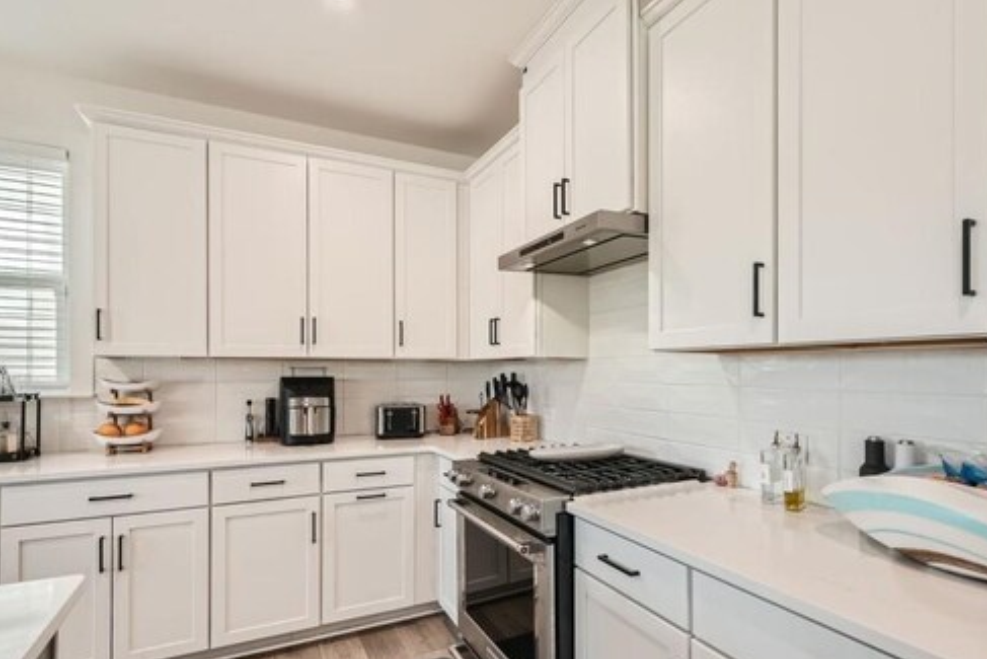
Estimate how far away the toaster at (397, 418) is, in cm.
302.1
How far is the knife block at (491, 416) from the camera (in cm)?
311.7
